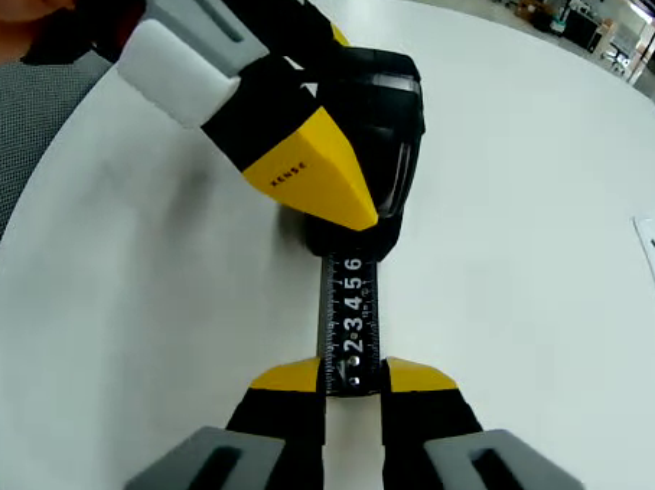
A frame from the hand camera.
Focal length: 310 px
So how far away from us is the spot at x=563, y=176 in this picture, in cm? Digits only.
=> 19.7
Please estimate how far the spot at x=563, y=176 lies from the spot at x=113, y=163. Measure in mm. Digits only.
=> 363
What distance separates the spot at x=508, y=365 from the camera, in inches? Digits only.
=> 5.1
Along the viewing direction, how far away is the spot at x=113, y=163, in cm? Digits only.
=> 18.4
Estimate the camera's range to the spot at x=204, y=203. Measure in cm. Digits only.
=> 17.0
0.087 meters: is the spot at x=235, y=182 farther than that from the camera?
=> Yes
